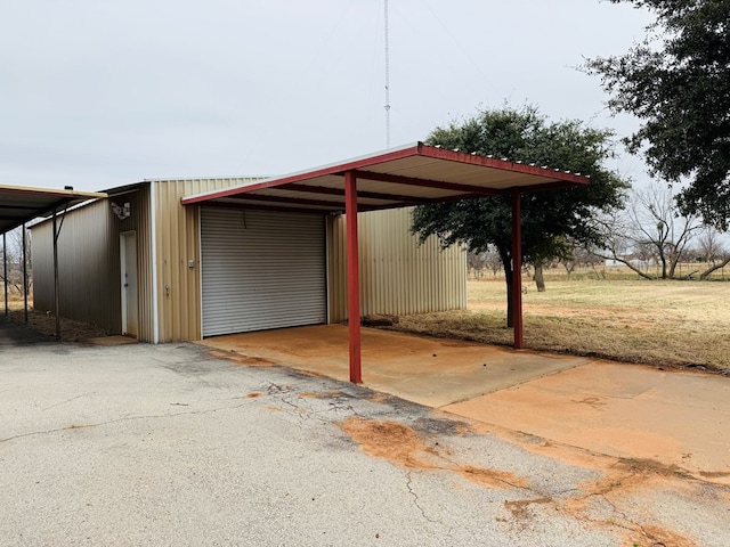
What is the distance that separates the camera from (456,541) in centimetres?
260

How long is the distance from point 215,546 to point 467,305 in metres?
14.2

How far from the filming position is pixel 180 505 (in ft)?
9.86

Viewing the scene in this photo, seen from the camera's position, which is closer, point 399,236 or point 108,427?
point 108,427

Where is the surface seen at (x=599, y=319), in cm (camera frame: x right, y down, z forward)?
(583, 115, 1288)

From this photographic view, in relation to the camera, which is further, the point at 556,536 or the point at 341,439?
the point at 341,439

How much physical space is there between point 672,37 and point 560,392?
16.2 feet

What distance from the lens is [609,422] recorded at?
15.5 ft

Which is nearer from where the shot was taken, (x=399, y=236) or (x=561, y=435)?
(x=561, y=435)

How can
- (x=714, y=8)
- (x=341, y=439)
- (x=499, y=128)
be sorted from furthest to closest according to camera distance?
(x=499, y=128) > (x=714, y=8) > (x=341, y=439)

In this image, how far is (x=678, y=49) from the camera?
22.0ft

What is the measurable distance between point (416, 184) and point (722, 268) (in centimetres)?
3756

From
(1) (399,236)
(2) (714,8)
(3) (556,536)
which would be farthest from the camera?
(1) (399,236)

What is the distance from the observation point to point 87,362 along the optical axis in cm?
757

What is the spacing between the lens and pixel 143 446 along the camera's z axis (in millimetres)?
4020

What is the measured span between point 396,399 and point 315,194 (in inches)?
174

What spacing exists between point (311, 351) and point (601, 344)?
5.00m

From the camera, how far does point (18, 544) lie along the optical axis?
256 cm

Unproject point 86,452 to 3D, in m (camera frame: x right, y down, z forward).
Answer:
(-2.08, 1.34, 3.86)

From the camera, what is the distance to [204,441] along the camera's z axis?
413 centimetres

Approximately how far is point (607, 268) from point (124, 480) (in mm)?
45949

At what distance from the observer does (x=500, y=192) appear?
336 inches

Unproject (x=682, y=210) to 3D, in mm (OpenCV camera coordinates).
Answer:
(4544, -906, 7406)
